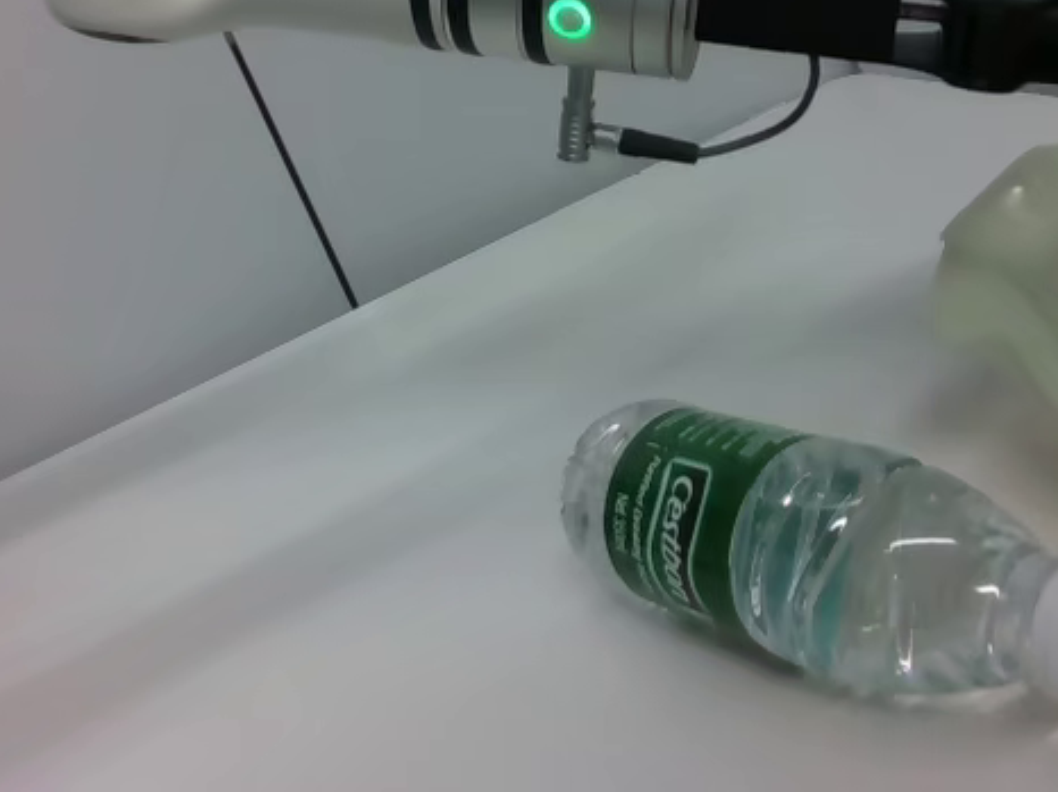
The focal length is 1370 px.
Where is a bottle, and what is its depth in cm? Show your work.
Position in the image: (872, 570)
Endpoints: (824, 680), (912, 458)
Apparent span = √((912 - 824)² + (680 - 458)²) = 239 px
Physical span ≈ 5.9 cm
Distance = focal length × physical span / apparent span = 1370 × 5.9 / 239 = 33.8 cm
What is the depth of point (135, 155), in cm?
78.0
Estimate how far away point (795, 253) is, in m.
0.647
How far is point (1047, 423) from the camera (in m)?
0.443
